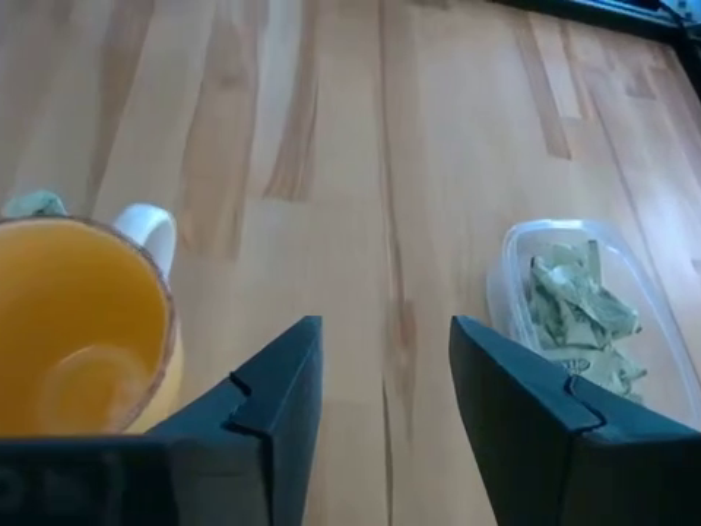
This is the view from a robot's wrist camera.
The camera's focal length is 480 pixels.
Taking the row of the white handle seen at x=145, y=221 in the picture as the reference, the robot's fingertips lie below it.
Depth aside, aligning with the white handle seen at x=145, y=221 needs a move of 10 cm left and 0 cm up.
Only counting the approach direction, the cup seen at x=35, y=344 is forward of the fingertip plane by 8 cm.
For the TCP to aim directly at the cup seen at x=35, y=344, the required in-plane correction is 15 cm left and 5 cm down.
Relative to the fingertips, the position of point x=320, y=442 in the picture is lower.
